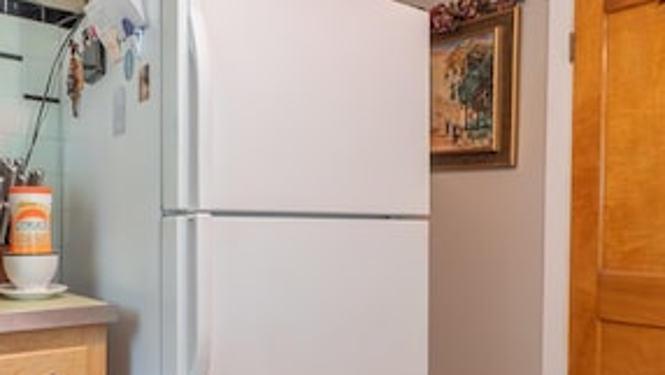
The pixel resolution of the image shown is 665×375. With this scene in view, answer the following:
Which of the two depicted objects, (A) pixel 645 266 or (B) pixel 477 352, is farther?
(B) pixel 477 352

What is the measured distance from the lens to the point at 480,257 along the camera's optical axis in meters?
2.92

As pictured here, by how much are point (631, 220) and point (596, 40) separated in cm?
72

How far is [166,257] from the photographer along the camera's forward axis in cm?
121

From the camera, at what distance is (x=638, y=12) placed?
2500mm

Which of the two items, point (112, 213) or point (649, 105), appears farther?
point (649, 105)

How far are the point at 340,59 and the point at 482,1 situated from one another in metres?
1.71

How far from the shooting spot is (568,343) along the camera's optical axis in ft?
8.52

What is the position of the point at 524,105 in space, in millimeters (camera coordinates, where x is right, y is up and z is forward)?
(811, 344, 2825)

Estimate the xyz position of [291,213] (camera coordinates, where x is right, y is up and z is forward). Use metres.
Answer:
(-0.10, -0.06, 1.36)

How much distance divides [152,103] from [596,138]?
1911 mm

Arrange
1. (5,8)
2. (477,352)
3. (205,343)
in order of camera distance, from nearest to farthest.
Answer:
1. (205,343)
2. (5,8)
3. (477,352)

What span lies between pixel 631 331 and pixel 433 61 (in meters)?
1.55

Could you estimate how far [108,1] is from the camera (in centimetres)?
143

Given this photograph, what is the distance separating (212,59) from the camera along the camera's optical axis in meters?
1.23

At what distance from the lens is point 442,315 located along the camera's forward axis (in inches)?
120

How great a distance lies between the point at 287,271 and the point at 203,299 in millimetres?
237

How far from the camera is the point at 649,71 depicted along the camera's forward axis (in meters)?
2.46

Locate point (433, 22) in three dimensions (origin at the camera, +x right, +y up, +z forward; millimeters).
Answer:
(472, 807, 3177)

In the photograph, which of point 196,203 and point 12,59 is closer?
point 196,203

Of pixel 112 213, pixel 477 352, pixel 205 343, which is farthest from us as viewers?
pixel 477 352

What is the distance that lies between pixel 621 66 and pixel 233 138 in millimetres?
1852

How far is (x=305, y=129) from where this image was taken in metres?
1.39
